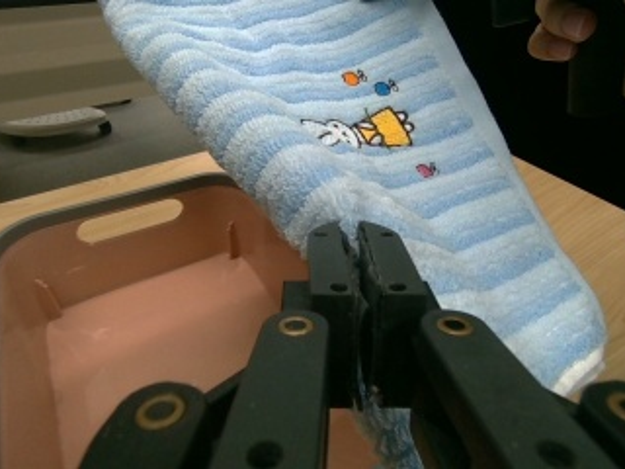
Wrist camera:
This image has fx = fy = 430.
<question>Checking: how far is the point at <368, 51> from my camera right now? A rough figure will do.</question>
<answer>Around 0.21 m.</answer>
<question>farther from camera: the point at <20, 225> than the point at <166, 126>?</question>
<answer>No.</answer>
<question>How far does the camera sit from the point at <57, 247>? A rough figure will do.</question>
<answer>Around 0.32 m.</answer>
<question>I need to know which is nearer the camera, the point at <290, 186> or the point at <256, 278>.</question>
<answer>The point at <290, 186>.</answer>
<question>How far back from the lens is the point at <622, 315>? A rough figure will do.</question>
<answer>Around 0.38 m.</answer>
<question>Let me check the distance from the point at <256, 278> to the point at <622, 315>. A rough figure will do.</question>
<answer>Around 0.33 m.</answer>
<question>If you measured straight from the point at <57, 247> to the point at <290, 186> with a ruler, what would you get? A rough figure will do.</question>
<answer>Around 0.27 m.</answer>
